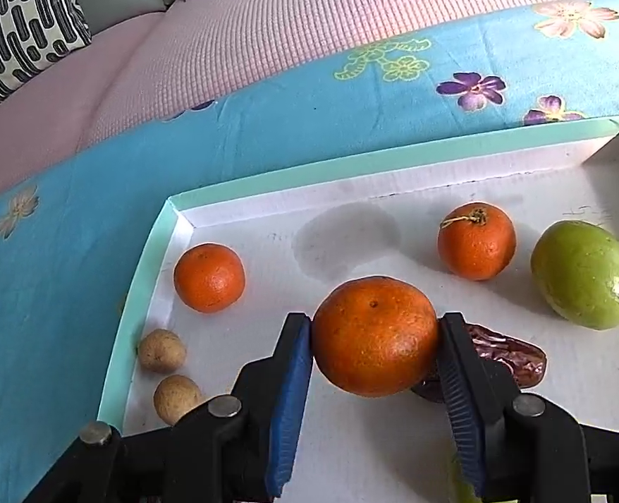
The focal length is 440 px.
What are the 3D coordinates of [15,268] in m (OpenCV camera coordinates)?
(-0.296, 0.023, 0.361)

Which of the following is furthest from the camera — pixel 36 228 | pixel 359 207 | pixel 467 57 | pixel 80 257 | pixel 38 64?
pixel 38 64

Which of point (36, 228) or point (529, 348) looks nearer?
point (529, 348)

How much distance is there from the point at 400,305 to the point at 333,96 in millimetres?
242

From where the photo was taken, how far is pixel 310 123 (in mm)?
304

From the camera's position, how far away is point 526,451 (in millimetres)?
66

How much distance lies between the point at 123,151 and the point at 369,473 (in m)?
0.36

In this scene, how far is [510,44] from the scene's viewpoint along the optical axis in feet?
0.91

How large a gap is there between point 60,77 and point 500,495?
0.88 m

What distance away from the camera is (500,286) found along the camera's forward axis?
0.19m

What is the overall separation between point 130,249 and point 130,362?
0.362ft

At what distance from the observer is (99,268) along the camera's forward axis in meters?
0.31

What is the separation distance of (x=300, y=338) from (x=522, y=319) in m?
0.12

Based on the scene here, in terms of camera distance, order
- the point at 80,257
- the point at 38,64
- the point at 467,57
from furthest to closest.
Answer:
the point at 38,64 → the point at 80,257 → the point at 467,57

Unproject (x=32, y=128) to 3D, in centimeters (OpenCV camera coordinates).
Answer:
(-46.7, -18.7, 59.1)

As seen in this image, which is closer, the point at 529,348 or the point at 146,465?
the point at 146,465

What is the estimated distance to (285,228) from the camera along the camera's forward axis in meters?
0.26

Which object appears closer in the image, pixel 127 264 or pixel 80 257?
pixel 127 264

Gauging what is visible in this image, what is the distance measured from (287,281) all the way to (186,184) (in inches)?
5.40

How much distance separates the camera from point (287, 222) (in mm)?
258

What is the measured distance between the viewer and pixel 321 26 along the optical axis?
40.4cm

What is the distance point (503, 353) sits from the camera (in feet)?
0.48

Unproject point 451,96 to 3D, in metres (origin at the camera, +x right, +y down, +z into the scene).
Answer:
(0.095, -0.105, 0.269)
